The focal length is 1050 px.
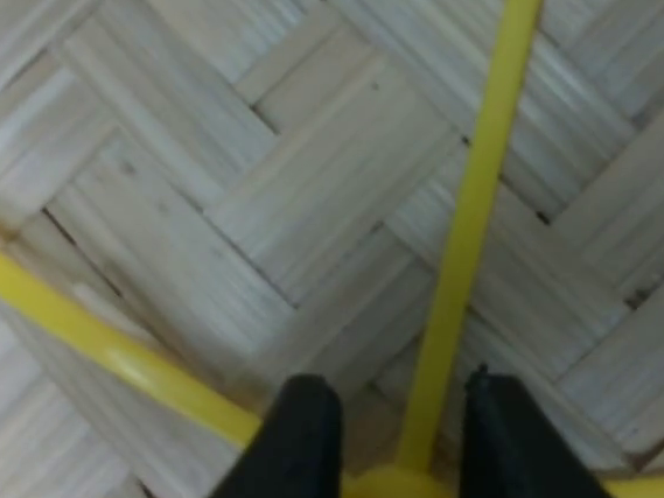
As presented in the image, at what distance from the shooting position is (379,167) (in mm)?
122

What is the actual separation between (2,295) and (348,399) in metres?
0.043

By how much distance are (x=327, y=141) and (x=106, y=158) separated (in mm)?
27

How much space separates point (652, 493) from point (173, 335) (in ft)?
0.196

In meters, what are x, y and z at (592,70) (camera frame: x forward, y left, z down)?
(0.120, -0.030, -0.021)

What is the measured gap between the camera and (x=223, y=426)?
0.126m

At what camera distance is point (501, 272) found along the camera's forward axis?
0.122 metres

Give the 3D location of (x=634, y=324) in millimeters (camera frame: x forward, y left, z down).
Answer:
(123, -35, 9)

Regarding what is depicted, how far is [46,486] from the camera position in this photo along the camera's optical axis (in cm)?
13.5

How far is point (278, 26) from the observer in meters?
0.123

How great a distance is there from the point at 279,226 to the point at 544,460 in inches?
1.73

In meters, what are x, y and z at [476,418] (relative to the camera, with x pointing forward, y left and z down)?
(0.107, -0.015, 0.017)

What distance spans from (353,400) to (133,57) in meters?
0.048

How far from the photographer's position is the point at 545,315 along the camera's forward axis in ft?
0.403

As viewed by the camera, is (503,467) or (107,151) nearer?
(503,467)

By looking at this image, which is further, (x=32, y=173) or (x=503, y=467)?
(x=32, y=173)

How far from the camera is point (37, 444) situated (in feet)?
0.439

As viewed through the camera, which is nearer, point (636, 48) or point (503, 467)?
point (503, 467)

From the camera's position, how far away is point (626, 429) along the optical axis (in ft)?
0.409

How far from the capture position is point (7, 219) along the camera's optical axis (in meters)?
0.130
